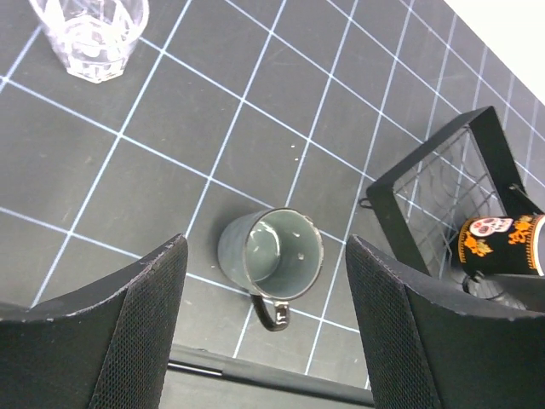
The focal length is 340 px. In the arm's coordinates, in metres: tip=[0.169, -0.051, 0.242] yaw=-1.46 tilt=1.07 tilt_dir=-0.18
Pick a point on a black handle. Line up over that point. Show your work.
Black handle: at (281, 321)
Spot straight below the gripper: (164, 247)
Gap right in the picture ≈ 0.102 m
Gap up in the picture ≈ -0.072 m
Picture right, in the arm's axes = (cos(yaw), sin(yaw)) = (cos(-1.46), sin(-1.46)) = (0.111, -0.994)
Picture up, in the arm's axes = (-sin(yaw), cos(yaw)) = (0.994, 0.111)
Move = gap right * picture right + gap up * picture up = 0.102 * (0.111, -0.994) + (-0.072) * (0.994, 0.111) = (-0.060, -0.109) m
Target = tip + move = (0.169, -0.051) + (-0.060, -0.109) = (0.109, -0.160) m
Length of the move = sqrt((-0.060)^2 + (-0.109)^2) = 0.124 m
Lined up before the move (within 0.02 m)? 0.124 >= 0.02, so no
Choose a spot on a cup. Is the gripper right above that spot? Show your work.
Cup: at (269, 249)
Spot straight below the gripper: (164, 247)
Gap right in the picture ≈ 0.126 m
Gap up in the picture ≈ -0.001 m
Picture right, in the arm's axes = (cos(yaw), sin(yaw)) = (cos(-1.46), sin(-1.46)) = (0.111, -0.994)
Picture up, in the arm's axes = (-sin(yaw), cos(yaw)) = (0.994, 0.111)
Move = gap right * picture right + gap up * picture up = 0.126 * (0.111, -0.994) + (-0.001) * (0.994, 0.111) = (0.013, -0.125) m
Target = tip + move = (0.169, -0.051) + (0.013, -0.125) = (0.182, -0.176) m
Length of the move = sqrt(0.013^2 + (-0.125)^2) = 0.126 m
Lined up (within 0.02 m)? 0.126 >= 0.02, so no
